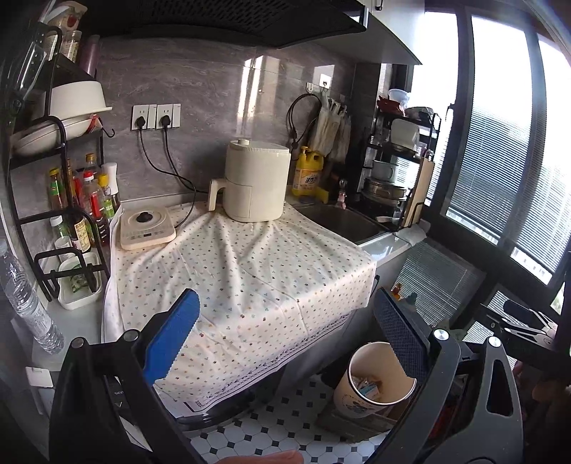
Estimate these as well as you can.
depth of the point at (x=268, y=284)
I need it in centimeters. Number only. Answer: 49.0
What is the depth value of the point at (x=257, y=303)? I need it in centimeters. Number only. Answer: 43.0
Let me know the depth of the point at (x=117, y=120). I need it in centimeters. Number only. Answer: 50.3
Work out whether the point at (x=258, y=262) or the point at (x=195, y=221) is the more distant one. Answer: point at (x=195, y=221)
Give me the depth of the point at (x=467, y=178). I need it in centimeters. Number only. Answer: 72.1
